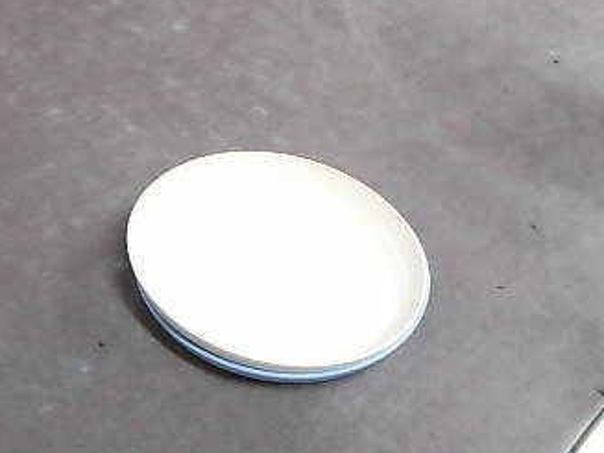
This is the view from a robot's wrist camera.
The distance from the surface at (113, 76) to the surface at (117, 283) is 9.3 in.
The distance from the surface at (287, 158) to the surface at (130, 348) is 7.7 in.
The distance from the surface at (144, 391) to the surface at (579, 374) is 11.4 in.
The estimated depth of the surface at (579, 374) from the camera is 22.0 in.
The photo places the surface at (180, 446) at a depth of 18.9 in.
